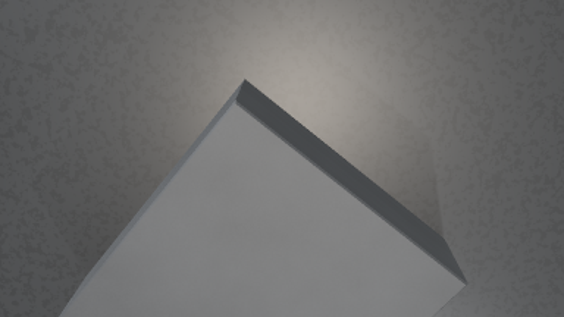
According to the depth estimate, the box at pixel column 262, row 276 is 22.5 centimeters from the camera.
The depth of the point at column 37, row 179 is 25.8 centimeters.
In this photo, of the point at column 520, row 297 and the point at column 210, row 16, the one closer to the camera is the point at column 210, row 16.
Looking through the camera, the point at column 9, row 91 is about 24.6 centimeters away.
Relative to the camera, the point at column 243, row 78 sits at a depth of 24.1 centimeters.
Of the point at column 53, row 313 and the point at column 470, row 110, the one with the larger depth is the point at column 53, row 313.
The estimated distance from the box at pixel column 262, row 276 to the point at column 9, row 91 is 13.2 centimeters.
